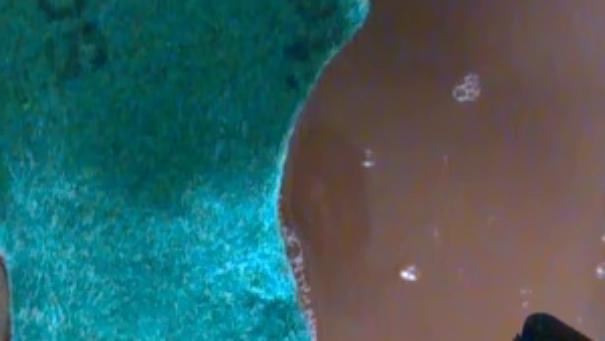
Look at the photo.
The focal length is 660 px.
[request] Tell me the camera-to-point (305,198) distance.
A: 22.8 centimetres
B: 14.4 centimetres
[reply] B: 14.4 centimetres
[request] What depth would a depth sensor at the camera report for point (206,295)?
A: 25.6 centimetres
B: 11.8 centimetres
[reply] B: 11.8 centimetres
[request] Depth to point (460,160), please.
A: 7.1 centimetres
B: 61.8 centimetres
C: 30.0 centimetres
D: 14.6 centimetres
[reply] D: 14.6 centimetres
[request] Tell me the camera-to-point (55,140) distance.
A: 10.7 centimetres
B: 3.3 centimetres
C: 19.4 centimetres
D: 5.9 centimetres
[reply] A: 10.7 centimetres
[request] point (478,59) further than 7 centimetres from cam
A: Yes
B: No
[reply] A: Yes
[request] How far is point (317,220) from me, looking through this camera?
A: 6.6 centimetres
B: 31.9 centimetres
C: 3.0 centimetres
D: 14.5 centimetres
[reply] D: 14.5 centimetres
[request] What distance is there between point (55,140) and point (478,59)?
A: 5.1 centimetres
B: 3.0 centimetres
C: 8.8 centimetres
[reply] C: 8.8 centimetres
